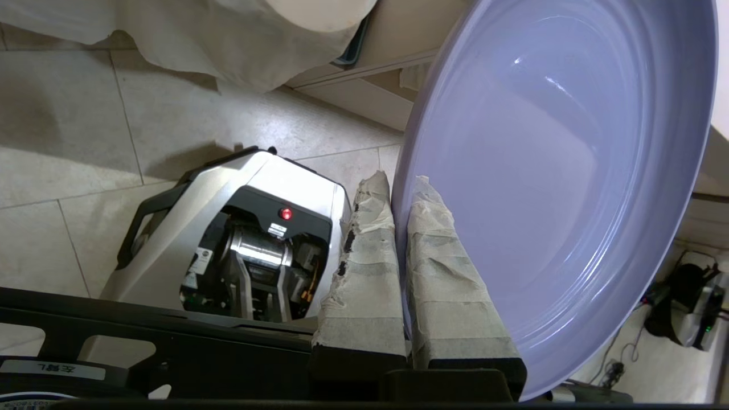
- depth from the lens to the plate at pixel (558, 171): 18.1 cm
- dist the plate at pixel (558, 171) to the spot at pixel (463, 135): 6.1 cm
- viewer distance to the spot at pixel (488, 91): 15.4 cm
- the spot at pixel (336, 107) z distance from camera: 114.3 cm
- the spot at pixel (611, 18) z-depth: 16.0 cm
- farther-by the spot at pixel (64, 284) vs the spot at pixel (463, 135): 74.5 cm
